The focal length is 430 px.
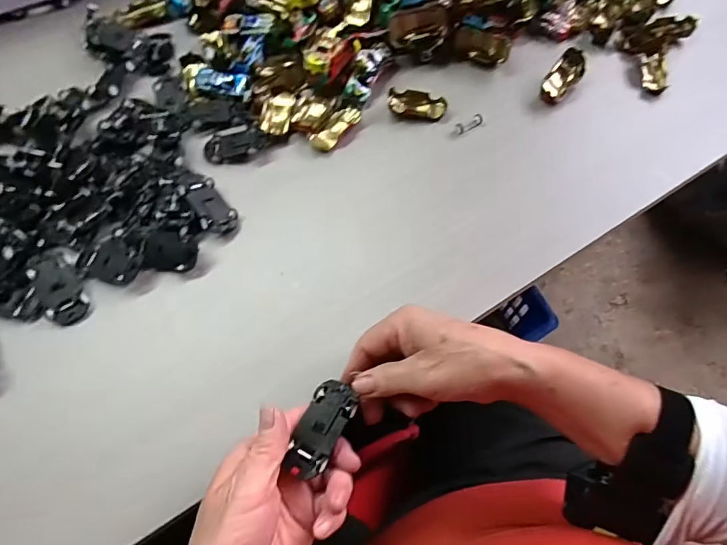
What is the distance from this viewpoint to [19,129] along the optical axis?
452mm

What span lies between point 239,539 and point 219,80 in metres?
0.436

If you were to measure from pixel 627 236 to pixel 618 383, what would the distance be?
3.623ft

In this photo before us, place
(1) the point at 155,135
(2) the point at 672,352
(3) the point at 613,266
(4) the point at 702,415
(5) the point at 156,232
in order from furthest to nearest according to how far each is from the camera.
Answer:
(3) the point at 613,266, (2) the point at 672,352, (1) the point at 155,135, (5) the point at 156,232, (4) the point at 702,415

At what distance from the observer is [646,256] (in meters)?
1.171

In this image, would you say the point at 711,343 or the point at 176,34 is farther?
the point at 711,343

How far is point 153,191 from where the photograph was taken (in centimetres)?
41.3

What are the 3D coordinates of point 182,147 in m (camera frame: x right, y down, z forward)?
(-0.178, -0.125, 0.450)

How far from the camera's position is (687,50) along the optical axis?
30.93 inches

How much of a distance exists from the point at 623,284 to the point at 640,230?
18.5 centimetres

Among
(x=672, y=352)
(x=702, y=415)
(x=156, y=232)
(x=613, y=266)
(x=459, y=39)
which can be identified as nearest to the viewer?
(x=702, y=415)

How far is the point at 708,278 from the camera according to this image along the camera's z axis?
3.617 feet

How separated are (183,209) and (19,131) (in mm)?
195

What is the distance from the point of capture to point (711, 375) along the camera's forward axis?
3.303 feet

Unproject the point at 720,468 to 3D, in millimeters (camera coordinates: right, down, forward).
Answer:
(209, 115, 227)

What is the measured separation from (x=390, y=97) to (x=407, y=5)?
0.111 metres

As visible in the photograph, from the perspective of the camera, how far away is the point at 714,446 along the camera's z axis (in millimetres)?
230

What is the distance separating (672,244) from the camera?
46.90 inches

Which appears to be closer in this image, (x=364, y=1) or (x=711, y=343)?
(x=364, y=1)

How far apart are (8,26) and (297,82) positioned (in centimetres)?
36.4

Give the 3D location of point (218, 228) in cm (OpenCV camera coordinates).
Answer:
(-12.8, -4.0, 40.0)

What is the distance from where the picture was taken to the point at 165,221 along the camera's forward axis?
0.396m

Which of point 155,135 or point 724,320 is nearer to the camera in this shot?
point 155,135
